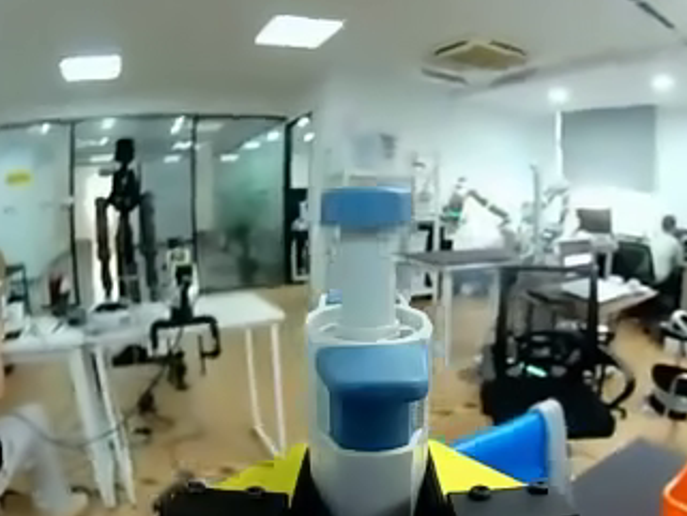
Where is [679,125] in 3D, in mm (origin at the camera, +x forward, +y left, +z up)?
(4160, -3957, 1641)

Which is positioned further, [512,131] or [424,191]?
[512,131]

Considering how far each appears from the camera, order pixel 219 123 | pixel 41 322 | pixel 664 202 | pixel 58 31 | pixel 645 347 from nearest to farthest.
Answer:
pixel 41 322 → pixel 58 31 → pixel 645 347 → pixel 664 202 → pixel 219 123

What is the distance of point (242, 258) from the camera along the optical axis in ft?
19.160

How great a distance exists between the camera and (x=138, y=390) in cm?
270.8

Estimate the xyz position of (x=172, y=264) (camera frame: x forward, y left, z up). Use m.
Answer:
(1.555, 0.615, -0.019)

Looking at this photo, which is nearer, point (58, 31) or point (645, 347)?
point (58, 31)

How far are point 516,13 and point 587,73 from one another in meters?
1.452

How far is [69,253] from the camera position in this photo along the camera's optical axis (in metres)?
4.849

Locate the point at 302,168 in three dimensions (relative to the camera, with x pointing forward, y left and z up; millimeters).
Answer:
(5882, 536, 1179)

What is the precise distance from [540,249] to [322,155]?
107.68 inches

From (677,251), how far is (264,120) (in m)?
5.080

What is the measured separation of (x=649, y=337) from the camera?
3.420 metres

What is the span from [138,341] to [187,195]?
4258 mm

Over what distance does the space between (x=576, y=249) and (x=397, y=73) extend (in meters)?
3.289

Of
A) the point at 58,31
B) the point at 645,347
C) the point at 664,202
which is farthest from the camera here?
the point at 664,202

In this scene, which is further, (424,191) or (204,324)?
(424,191)

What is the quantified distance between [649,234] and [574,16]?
293.4cm

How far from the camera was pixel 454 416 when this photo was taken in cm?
238.2

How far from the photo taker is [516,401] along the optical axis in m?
1.526

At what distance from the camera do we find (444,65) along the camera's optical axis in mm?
4251

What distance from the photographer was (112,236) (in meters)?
2.732

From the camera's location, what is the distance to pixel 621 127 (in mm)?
4936
